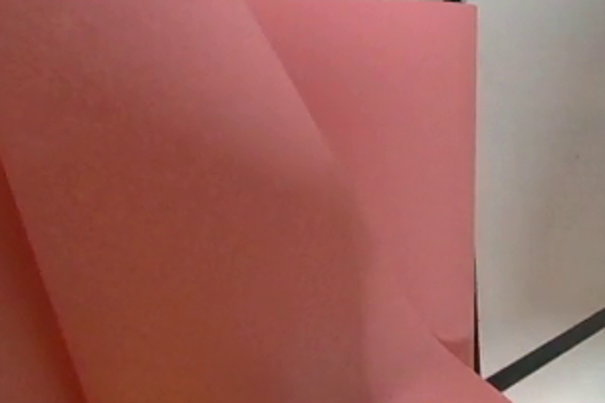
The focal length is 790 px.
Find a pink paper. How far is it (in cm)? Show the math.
Pixel: (223, 284)
Edge pixels: (72, 356), (344, 177)
Size in the image = √((344 − 72)² + (356 − 177)²) = 326 px
Physical size ≈ 3.6 cm
Depth = focal length × physical size ÷ size in the image = 790 × 3.6 ÷ 326 = 8.7 cm
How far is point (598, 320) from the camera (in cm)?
14.9
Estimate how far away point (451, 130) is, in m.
0.111
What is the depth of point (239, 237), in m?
0.086
